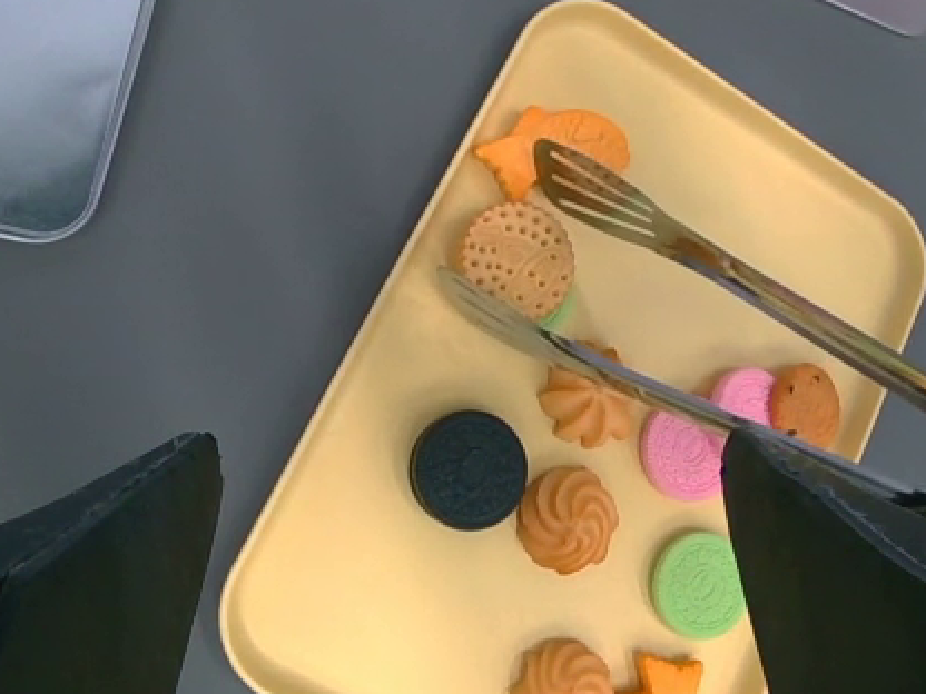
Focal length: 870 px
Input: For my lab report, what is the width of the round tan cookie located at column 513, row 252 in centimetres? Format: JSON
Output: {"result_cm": 4.5}
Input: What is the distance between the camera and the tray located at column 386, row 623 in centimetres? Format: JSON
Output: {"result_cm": 32.7}
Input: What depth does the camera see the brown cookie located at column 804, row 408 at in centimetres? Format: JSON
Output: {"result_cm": 37.1}
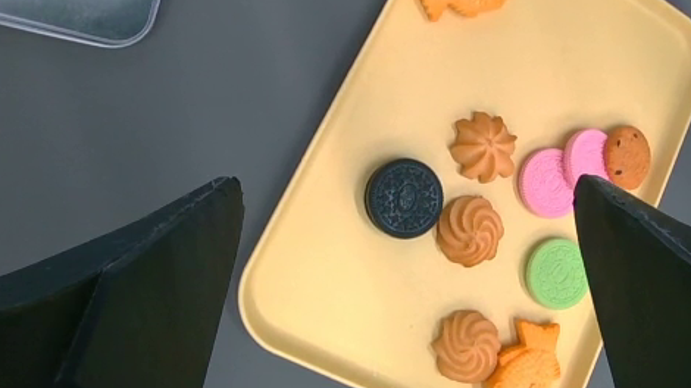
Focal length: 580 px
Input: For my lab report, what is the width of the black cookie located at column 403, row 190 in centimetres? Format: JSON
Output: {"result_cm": 4.5}
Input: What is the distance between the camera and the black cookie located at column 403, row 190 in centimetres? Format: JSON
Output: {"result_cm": 32.6}
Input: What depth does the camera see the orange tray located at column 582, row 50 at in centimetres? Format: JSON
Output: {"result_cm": 38.1}
